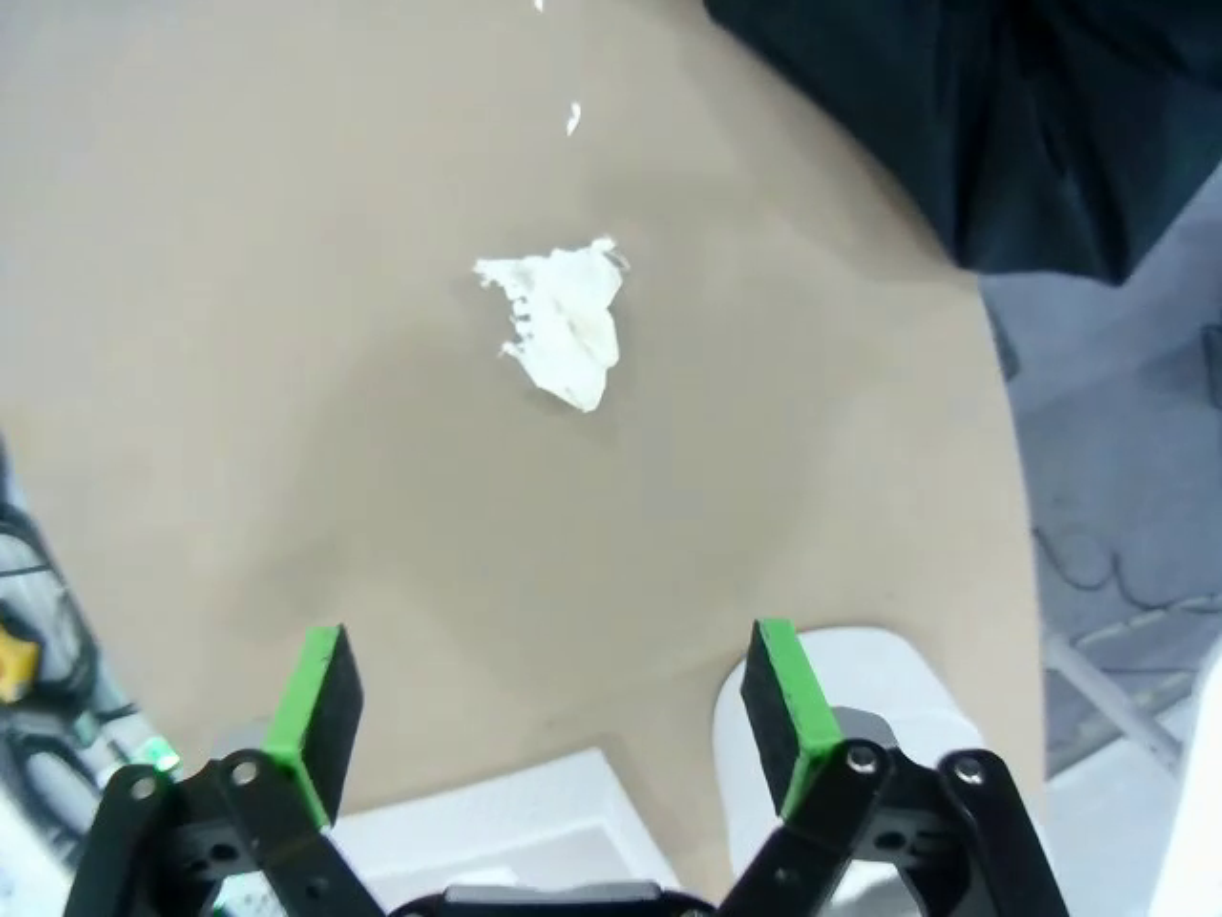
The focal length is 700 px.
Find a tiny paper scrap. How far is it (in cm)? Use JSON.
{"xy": [562, 291], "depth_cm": 32.4}
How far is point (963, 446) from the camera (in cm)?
34.6
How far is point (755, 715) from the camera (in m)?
0.13
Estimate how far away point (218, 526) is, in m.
0.36
